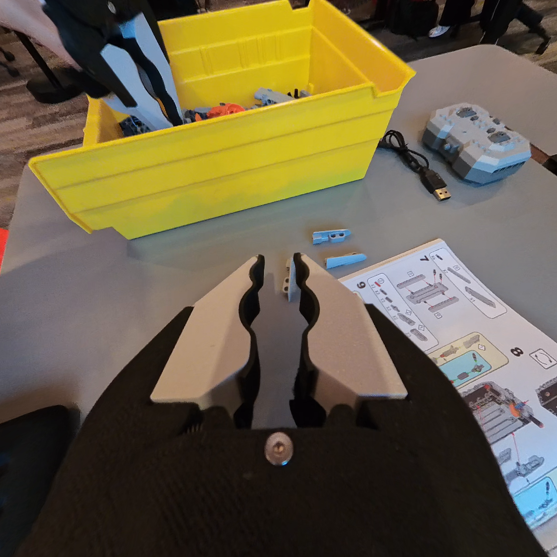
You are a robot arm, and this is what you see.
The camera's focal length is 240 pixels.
**Question:** Does the instruction sheet @ column 465, row 349 lie beyond 0.12 m of the camera?
Options: No | Yes
**Answer:** Yes

**Question:** Does the yellow bin @ column 212, row 175 lie beyond 0.3 m of the camera?
Options: No | Yes
**Answer:** No

**Question:** Does the grey table @ column 70, row 302 lie beyond 0.34 m of the camera?
Options: Yes | No
**Answer:** No

**Question:** Does the spot at pixel column 296, row 133 lie beyond 0.1 m of the camera?
Options: Yes | No
**Answer:** Yes

**Question:** Does the spot at pixel column 264, row 51 lie beyond 0.6 m of the camera?
Options: Yes | No
**Answer:** No

**Question:** Does the spot at pixel column 548, row 300 lie beyond 0.09 m of the camera?
Options: Yes | No
**Answer:** Yes

